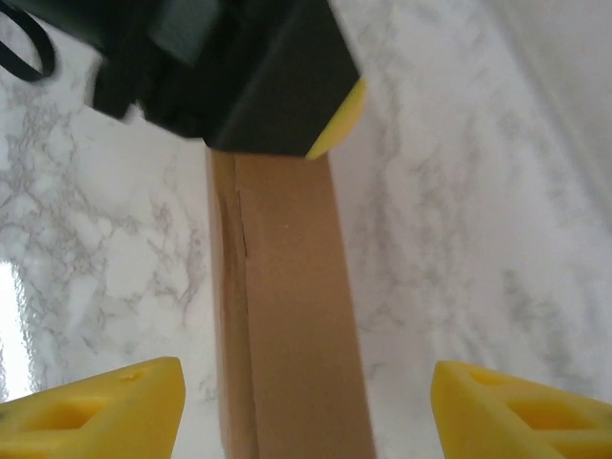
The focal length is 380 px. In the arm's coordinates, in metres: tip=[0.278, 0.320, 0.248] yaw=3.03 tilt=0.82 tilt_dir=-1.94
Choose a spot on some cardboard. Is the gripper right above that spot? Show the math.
Cardboard: pixel (292, 387)
Going straight down, the gripper lands at: (264, 375)
Offset right in the image ~ 0.013 m
Offset up in the image ~ -0.005 m
Image right, in the arm's axes = (cos(yaw), sin(yaw)) = (cos(3.03), sin(3.03)) = (-0.994, 0.111)
Image up, in the arm's axes = (-sin(yaw), cos(yaw)) = (-0.111, -0.994)
Move = offset right * image right + offset up * image up = 0.013 * (-0.994, 0.111) + (-0.005) * (-0.111, -0.994) = (-0.012, 0.006) m
New position = tip + move = (0.278, 0.320) + (-0.012, 0.006) = (0.266, 0.326) m
Length of the move = sqrt((-0.012)**2 + 0.006**2) = 0.013 m
Lined up (within 0.02 m)? 0.013 < 0.02, so yes
